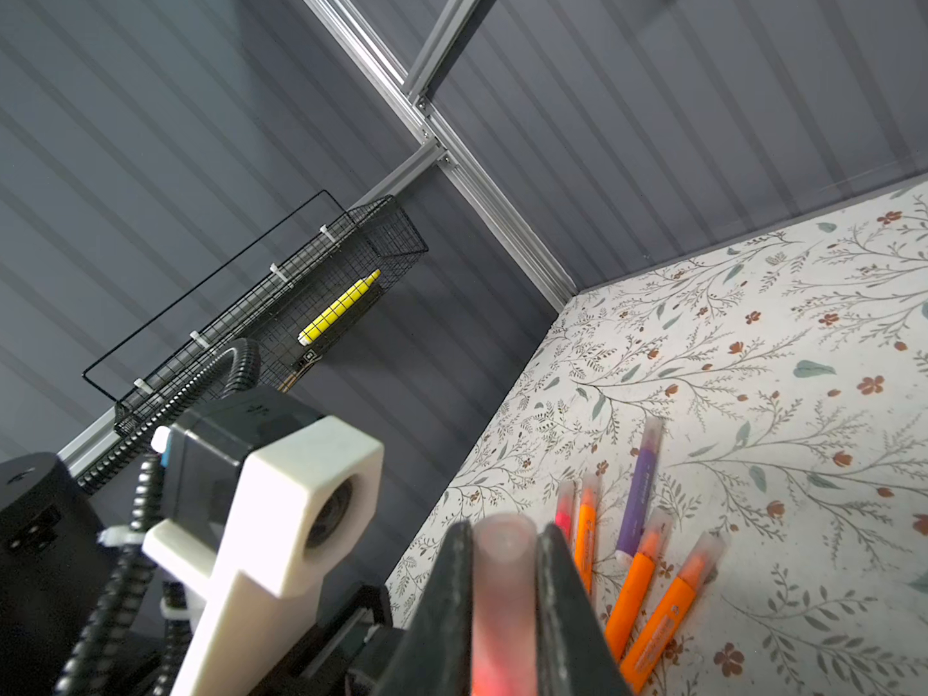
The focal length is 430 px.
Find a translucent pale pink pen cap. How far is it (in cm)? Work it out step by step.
Position in the image: (702, 560)
Opposite edges: (687, 583), (718, 535)
Size in pixels = √((718 − 687)² + (583 − 535)²) = 57 px
Actual size ≈ 3.7 cm
Depth = focal length × actual size ÷ size in pixels = 430 × 3.7 ÷ 57 = 27.9 cm
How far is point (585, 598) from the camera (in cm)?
6.5
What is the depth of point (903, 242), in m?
0.377
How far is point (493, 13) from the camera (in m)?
0.592
